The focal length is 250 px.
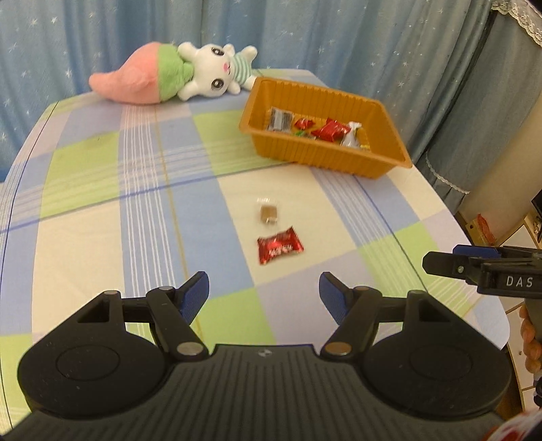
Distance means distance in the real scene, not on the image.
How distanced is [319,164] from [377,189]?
11.1cm

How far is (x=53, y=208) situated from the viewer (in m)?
0.29

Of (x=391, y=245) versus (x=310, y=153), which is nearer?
(x=391, y=245)

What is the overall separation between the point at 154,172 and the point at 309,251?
0.25m

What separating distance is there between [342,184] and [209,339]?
0.992 ft

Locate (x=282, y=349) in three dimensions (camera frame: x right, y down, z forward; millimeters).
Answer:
(5, 36, 61)

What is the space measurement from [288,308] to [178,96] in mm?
489

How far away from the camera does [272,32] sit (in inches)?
24.21

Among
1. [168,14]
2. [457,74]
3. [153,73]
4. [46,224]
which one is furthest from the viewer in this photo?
[457,74]

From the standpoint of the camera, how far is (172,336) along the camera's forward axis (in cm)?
6.6

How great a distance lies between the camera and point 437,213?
0.39m

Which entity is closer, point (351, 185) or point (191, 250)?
point (191, 250)

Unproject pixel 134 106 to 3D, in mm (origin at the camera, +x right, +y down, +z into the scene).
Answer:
(-284, -239, 466)

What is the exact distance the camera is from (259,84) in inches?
17.17

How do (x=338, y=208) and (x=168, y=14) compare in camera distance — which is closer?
(x=338, y=208)

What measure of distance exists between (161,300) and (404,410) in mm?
87

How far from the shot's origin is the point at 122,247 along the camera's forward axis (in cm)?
27.9

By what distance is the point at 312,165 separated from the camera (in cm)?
41.0

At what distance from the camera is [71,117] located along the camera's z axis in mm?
433

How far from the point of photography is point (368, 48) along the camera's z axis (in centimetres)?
72.6

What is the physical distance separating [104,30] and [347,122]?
0.68 metres

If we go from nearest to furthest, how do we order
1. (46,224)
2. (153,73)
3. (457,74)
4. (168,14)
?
1. (46,224)
2. (153,73)
3. (168,14)
4. (457,74)

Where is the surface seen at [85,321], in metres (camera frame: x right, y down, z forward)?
(-0.064, 0.038, 0.068)
